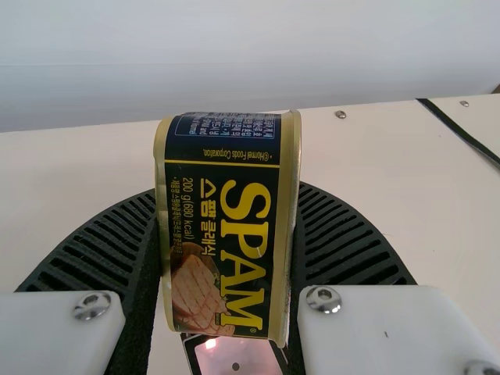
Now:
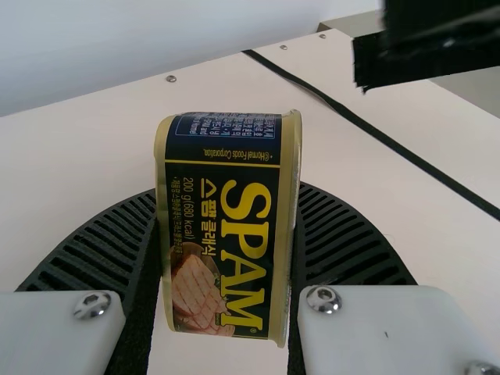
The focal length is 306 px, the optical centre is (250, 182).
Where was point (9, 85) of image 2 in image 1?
[187, 87]
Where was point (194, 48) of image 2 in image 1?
[362, 84]
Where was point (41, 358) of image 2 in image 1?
on the gripper
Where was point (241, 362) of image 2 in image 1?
out of view
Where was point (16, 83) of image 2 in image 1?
[193, 86]
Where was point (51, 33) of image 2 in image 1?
[241, 45]
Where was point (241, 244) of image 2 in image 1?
moved
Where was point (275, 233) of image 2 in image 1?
moved
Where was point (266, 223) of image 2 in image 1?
moved
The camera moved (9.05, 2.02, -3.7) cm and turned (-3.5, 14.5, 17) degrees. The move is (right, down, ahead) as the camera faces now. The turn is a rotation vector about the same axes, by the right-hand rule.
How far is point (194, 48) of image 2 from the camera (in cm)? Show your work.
Match in image 1: (362, 84)
Lens distortion: small
Corrected for the turn = (362, 84) rotated by (3.5, -14.5, -17) degrees = (248, 51)
Shift in x = 248 - 194 = 54 px
Pixels from centre = 248 - 250 = -2 px
Depth = (focal length * move right - pixels from centre * move ahead) / shift = (306 * 9.05 - (-2) * (-3.7)) / 54 = (2769.3 - 7.4) / 54 = 2761.9 / 54 = 51.1 cm
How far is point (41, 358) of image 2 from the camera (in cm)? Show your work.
Match in image 1: it moves with the camera, so can't triangulate
Estimated depth: about 5.7 cm
